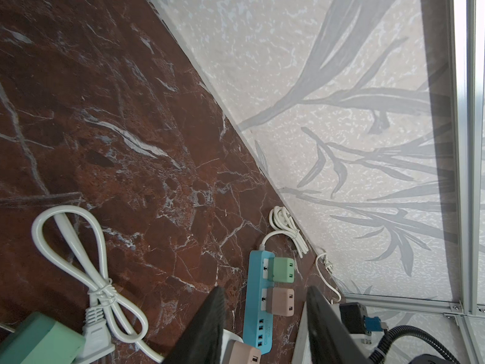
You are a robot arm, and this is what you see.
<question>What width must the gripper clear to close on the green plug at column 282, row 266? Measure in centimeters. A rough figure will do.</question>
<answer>Around 5 cm</answer>
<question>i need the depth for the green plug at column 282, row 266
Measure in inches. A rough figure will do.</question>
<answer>Around 15 in</answer>
